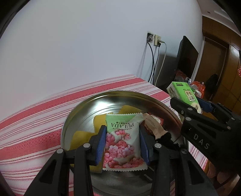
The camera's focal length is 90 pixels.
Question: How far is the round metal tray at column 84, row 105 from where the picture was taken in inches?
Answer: 9.1 inches

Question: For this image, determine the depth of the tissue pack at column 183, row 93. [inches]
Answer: 5.7 inches

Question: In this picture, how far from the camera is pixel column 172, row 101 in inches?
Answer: 5.9 inches

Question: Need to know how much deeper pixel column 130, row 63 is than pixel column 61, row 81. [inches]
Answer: 8.2 inches

